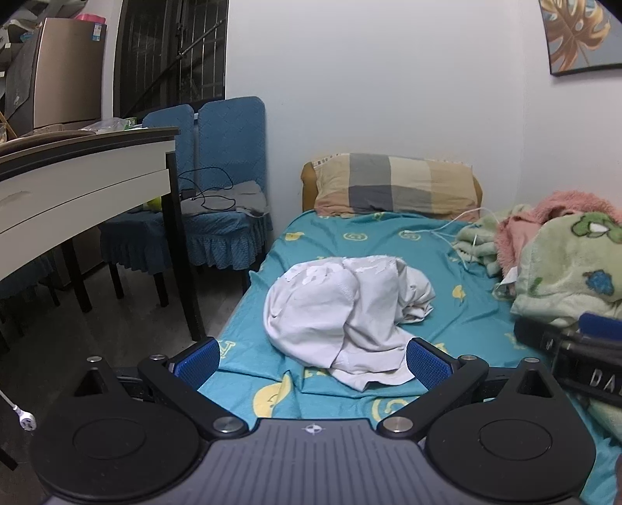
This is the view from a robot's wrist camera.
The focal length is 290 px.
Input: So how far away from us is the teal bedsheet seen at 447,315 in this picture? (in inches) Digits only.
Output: 20
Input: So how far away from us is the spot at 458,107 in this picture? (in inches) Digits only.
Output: 44
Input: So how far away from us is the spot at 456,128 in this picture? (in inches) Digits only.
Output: 46
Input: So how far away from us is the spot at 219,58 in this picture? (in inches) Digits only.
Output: 48
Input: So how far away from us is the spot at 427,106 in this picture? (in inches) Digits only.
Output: 45
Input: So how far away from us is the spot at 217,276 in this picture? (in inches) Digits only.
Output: 59
